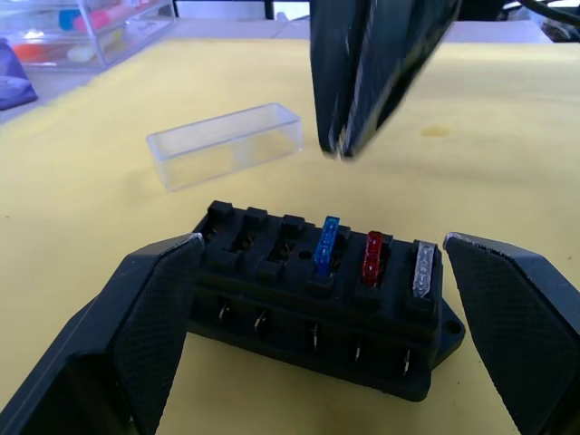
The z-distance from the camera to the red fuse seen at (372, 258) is 11 centimetres.
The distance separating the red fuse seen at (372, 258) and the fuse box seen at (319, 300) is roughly 2 centimetres.
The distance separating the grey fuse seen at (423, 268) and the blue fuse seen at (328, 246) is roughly 3 centimetres.
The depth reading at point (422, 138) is 24 centimetres.
